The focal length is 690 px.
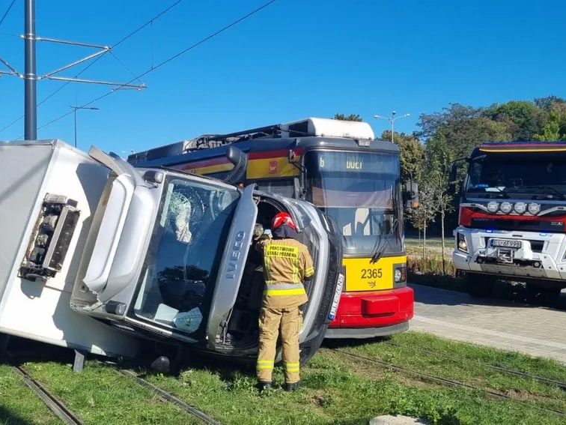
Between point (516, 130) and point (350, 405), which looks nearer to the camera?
point (350, 405)

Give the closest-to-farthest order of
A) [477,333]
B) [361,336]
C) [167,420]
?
[167,420]
[361,336]
[477,333]

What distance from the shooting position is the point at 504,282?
17152mm

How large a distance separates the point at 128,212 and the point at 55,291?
3.85ft

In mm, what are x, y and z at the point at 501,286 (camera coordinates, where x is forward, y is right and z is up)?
(16484, 5125, -1738)

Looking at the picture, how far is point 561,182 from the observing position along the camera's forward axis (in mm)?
12950

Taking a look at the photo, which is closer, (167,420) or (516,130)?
(167,420)

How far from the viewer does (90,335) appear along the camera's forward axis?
7245mm

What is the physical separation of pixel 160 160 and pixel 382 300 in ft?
22.1

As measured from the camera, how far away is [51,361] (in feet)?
25.2

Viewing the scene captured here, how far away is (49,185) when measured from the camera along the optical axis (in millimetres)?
6753

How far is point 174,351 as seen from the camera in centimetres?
747

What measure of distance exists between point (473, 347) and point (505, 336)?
1.52 metres

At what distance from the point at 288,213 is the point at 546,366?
3.59 meters

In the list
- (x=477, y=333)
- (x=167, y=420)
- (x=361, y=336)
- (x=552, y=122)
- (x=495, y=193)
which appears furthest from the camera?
(x=552, y=122)

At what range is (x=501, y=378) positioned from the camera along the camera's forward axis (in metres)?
7.60

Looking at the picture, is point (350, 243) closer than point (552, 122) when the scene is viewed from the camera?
Yes

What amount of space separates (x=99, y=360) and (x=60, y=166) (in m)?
2.26

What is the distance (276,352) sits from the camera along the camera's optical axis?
719 centimetres

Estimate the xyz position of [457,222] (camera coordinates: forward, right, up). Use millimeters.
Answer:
(14634, 3625, -204)

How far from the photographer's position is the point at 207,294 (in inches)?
270

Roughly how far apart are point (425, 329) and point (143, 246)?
5.98m

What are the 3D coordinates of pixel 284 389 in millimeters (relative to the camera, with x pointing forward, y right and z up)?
(6760, 17, -1720)
